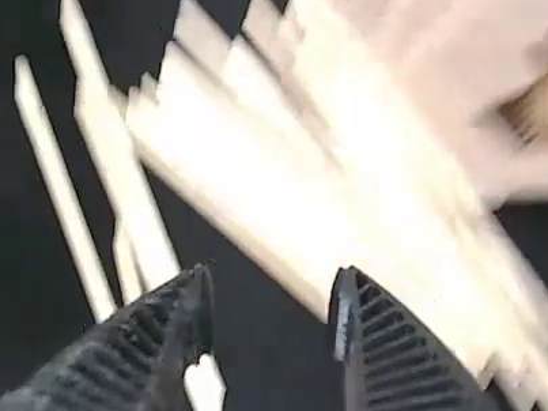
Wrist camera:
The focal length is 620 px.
A straight line from the surface at [518, 403] to the surface at [282, 242] would be 12.8 centimeters long.
A straight line from the surface at [259, 263] to the surface at [275, 184] would be 3.5 centimeters long.
A straight line from the surface at [297, 166] to the surface at [329, 188] would be 1.7 centimeters long.
The z-distance from the camera to the surface at [518, 403] is 28.3 centimeters.
Seen from the camera, the surface at [329, 188] lies at a depth of 26.8 centimeters.
From the viewpoint of this photo, the surface at [50, 324] is 25.3 centimeters away.
The distance between the camera and the surface at [282, 242] comes out to 26.6 centimeters.
